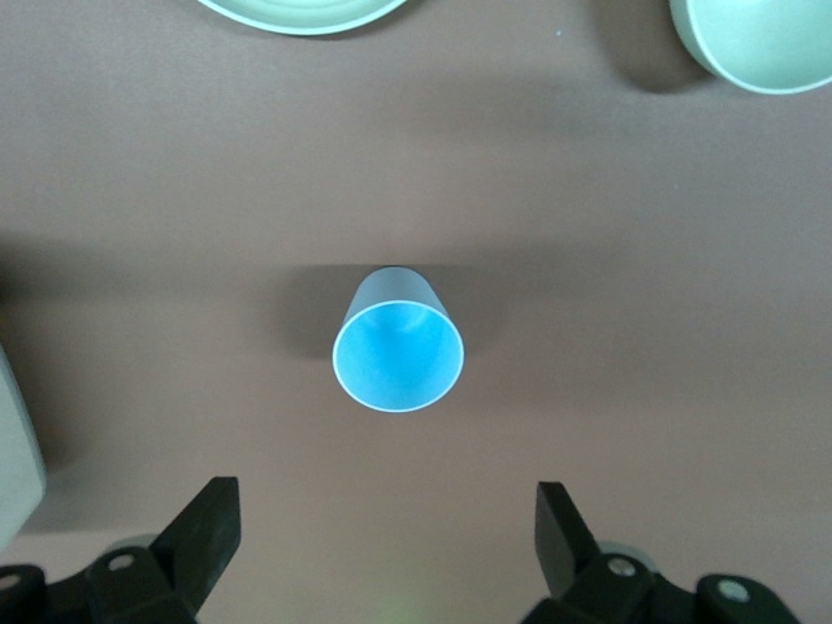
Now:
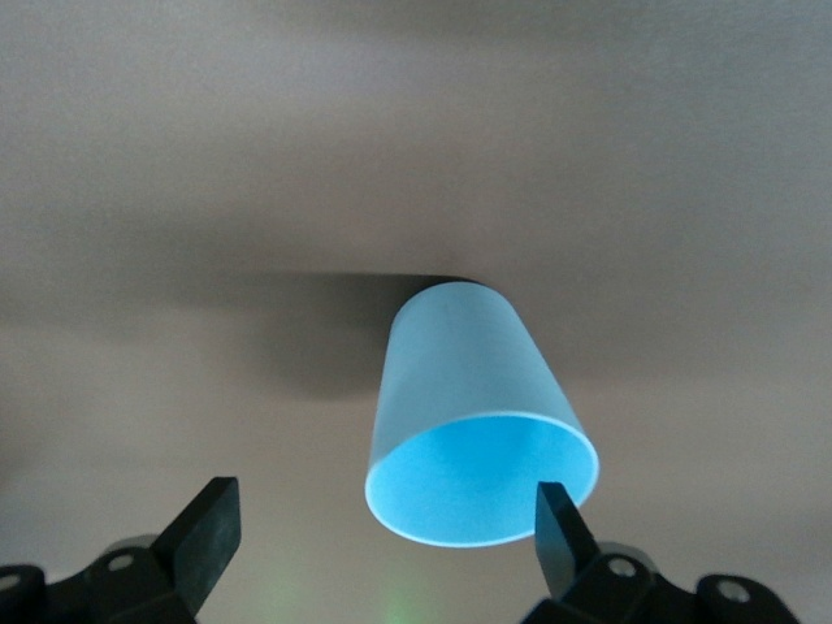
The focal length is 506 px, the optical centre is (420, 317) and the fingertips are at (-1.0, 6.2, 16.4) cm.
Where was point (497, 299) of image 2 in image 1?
[419, 279]
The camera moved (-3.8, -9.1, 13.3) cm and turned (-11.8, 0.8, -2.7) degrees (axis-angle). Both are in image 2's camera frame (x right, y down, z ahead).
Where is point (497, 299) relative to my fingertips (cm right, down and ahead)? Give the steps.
In image 1: (419, 279)
Lens distortion: small
Without the rotation = (419, 279) rotated by (11.8, -0.8, 2.7) degrees = (416, 171)
Parallax in y = 171 - 299 = -128 px
Pixels from centre = 171 - 317 = -146 px
Depth = (focal length * move down - pixels from centre * move ahead) / parallax = (506 * (-9.1) - (-146) * 13.3) / (-128) = (-4604.6 - (-1941.8)) / (-128) = -2662.8 / (-128) = 20.8 cm
Right of the camera = (x - centre x) * depth / focal length = (497 - 420) * 20.8 / 506 = 3.2 cm
Down from the camera = (y - centre y) * depth / focal length = (299 - 317) * 20.8 / 506 = -0.7 cm
From the fingertips = (right, down, depth) - fingertips = (3.2, -0.7, 20.8) - (-1.0, 6.2, 16.4) = (4.2, -6.9, 4.4) cm
Is that point where the fingertips would close? no
